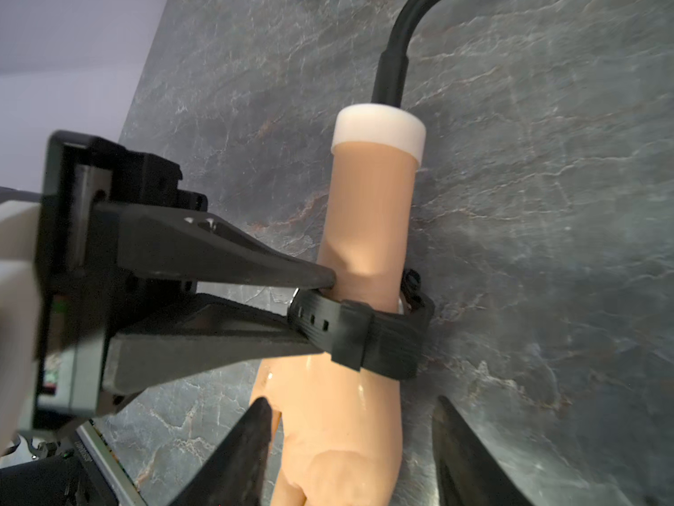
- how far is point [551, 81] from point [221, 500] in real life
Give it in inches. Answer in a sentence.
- Measured in 3D, the distance from point [221, 500] to point [551, 81] is 8.6 inches.
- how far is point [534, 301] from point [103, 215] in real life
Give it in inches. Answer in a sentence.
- Measured in 3D, the distance from point [103, 215] to point [534, 301] is 7.1 inches.
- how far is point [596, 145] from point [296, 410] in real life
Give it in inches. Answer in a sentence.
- Measured in 3D, the distance from point [296, 410] to point [596, 145] is 7.3 inches.
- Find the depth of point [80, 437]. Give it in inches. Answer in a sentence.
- The z-distance from the camera to point [80, 437] is 14.8 inches.
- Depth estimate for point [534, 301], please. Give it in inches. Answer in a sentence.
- From where the picture was taken, point [534, 301] is about 5.6 inches away.
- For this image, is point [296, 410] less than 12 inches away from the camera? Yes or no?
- Yes
